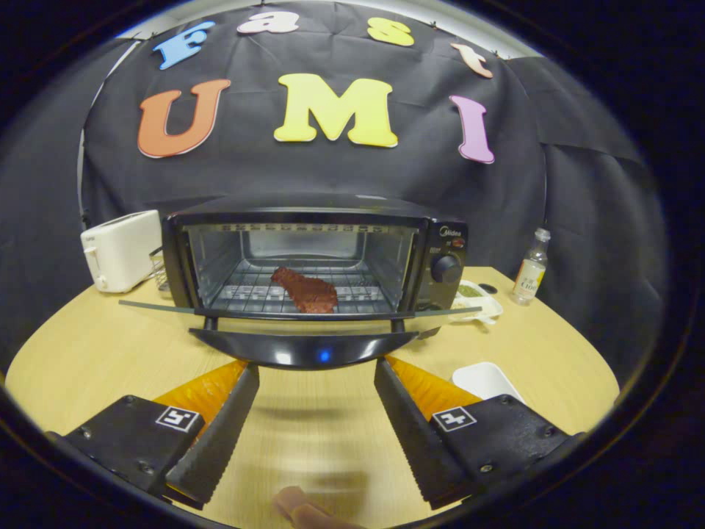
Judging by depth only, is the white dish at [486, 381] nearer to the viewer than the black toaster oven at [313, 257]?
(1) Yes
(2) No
1

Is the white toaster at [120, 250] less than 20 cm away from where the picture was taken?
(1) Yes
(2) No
2

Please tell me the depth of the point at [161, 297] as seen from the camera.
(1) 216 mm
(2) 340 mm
2

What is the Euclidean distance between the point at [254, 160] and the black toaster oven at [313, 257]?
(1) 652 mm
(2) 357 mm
2

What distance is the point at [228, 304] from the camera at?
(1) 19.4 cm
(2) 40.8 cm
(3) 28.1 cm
3

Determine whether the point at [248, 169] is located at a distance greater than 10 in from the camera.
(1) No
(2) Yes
2

